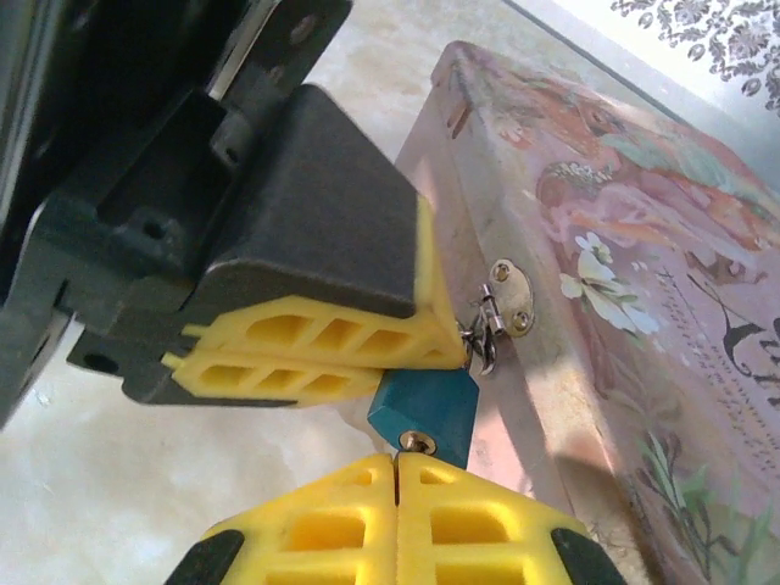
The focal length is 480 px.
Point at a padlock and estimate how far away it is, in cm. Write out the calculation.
Location: (427, 410)
Edge pixels: (372, 403), (473, 420)
Size in the image = sqrt((473 - 372)^2 + (420 - 403)^2) = 102 px
Real size ≈ 2.4 cm
Depth = focal length * real size / size in the image = 480 * 2.4 / 102 = 11.3 cm
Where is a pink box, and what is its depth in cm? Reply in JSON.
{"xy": [634, 317], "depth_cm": 13.2}
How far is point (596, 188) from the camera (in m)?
0.17
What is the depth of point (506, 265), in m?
0.13
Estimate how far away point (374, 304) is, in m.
0.08
